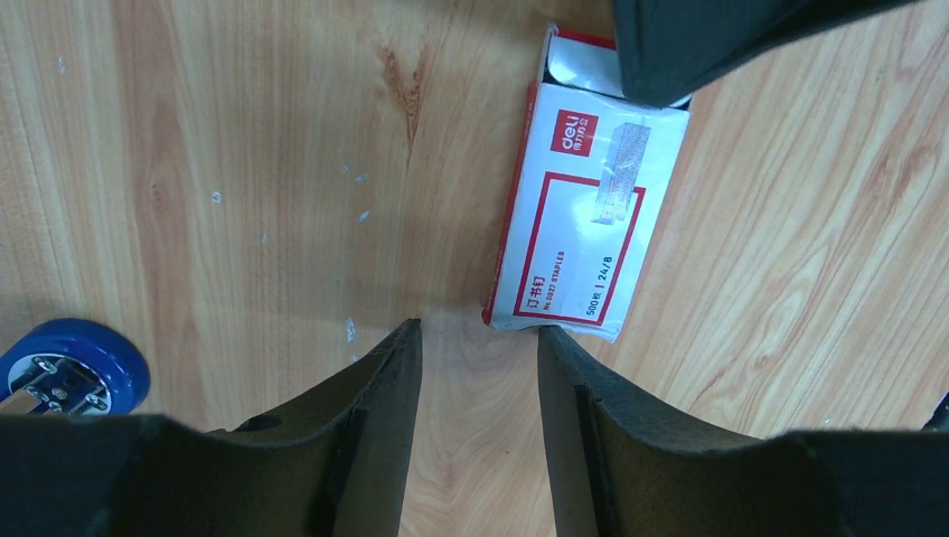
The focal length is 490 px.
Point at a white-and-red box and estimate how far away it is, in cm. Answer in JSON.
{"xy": [601, 144], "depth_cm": 11.9}
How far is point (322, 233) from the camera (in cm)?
13.8
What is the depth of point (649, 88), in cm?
10.1
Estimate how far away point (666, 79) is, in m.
0.098
